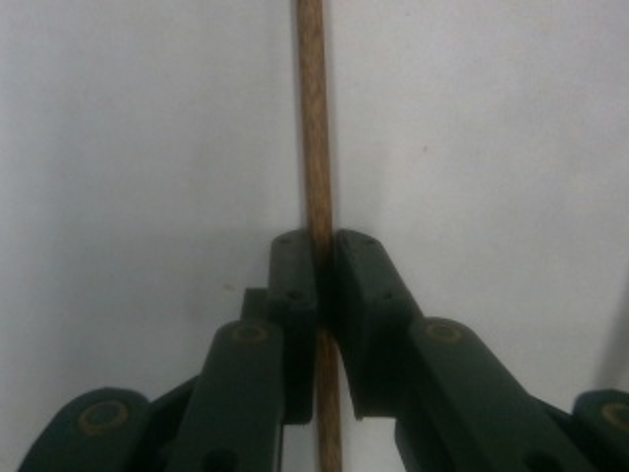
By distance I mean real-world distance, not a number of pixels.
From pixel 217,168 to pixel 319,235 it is 3.0 centimetres.
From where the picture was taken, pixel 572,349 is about 12.0 centimetres away.
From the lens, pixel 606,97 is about 10.4 centimetres away.
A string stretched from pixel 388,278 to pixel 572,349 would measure 7.6 centimetres.
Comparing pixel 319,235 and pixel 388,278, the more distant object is pixel 319,235.
